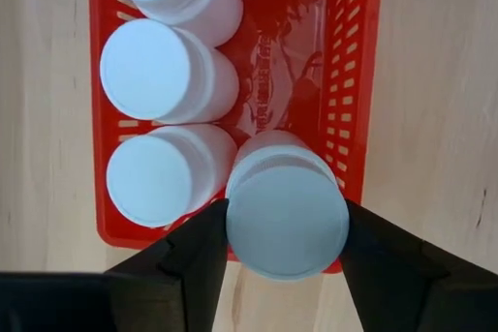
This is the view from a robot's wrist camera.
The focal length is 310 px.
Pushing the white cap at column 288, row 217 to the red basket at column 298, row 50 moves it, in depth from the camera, farther
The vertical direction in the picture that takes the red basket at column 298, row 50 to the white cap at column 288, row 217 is down.
